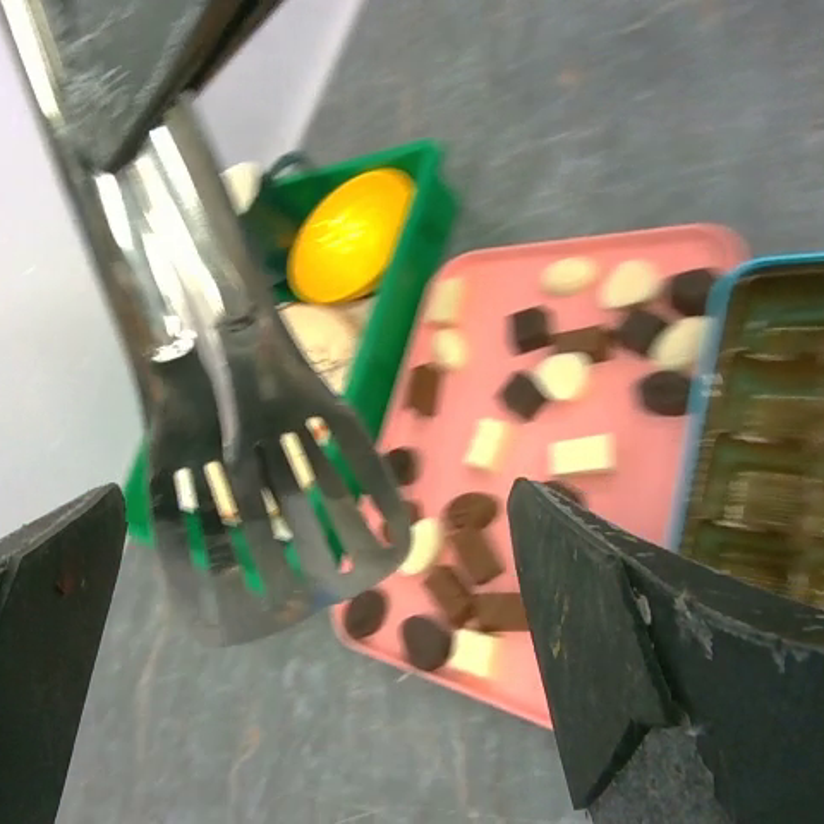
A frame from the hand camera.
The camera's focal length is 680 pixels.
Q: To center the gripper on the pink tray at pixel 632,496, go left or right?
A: right
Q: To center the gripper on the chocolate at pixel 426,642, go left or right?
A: right
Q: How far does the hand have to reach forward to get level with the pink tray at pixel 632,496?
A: 12.5 cm
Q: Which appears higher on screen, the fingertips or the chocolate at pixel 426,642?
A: the fingertips
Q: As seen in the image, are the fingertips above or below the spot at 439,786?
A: above
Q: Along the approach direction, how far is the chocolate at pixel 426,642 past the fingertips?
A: 7.4 cm
